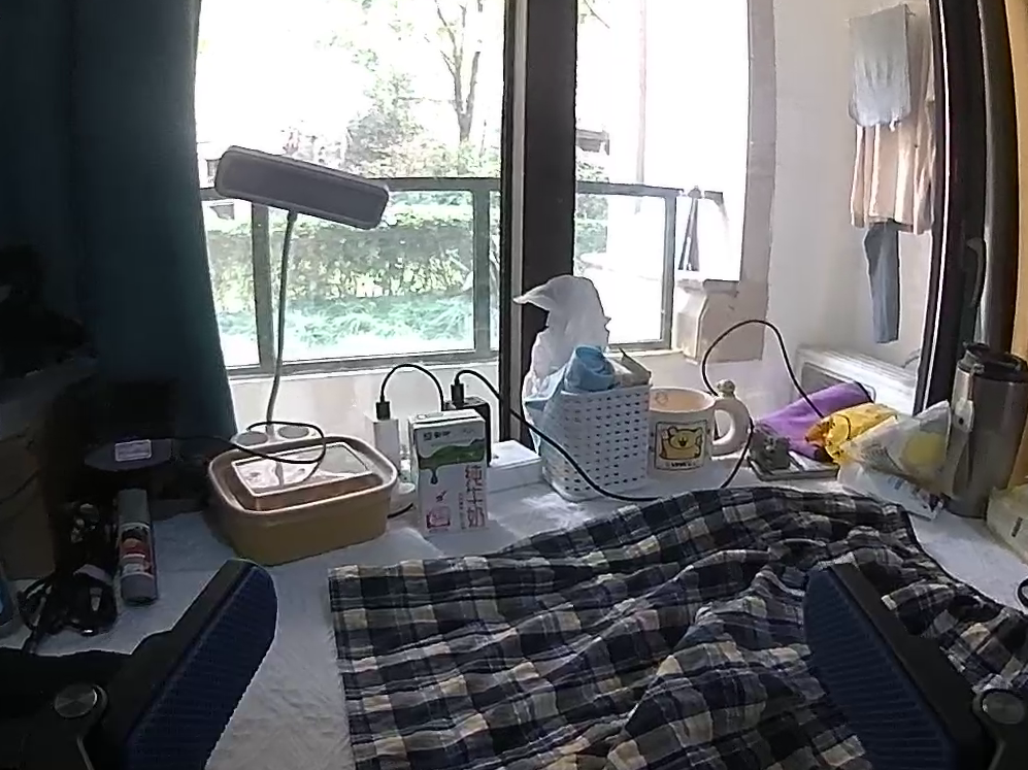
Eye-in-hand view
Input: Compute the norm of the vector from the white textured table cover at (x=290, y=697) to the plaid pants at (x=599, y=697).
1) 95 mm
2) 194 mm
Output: 2
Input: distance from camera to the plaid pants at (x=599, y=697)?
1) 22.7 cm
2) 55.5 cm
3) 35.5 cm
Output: 3
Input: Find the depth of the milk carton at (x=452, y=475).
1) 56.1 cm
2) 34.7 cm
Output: 1
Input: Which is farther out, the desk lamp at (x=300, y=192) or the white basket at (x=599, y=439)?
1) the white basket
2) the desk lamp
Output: 1
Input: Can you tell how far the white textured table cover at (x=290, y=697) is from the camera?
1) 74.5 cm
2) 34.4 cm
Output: 2
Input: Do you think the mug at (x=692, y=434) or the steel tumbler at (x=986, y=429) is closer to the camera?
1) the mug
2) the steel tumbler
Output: 2
